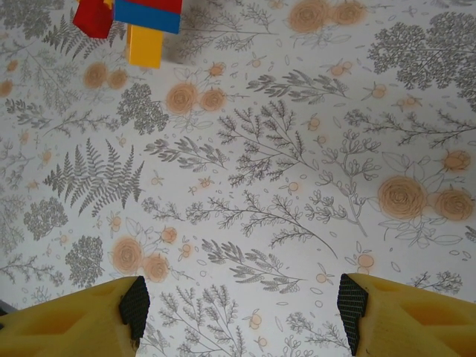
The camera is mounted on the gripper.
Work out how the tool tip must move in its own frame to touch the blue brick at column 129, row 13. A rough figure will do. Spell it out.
left: eleven centimetres, up: ten centimetres, forward: twenty-six centimetres
